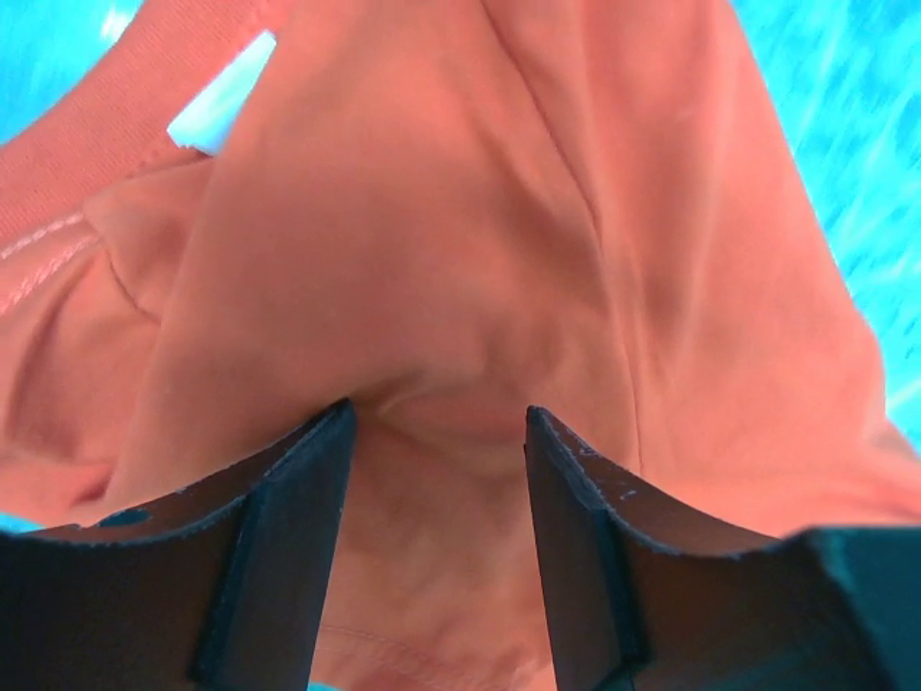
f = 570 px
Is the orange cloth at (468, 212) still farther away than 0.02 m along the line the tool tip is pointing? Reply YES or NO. YES
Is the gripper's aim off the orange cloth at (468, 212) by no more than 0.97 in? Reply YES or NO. NO
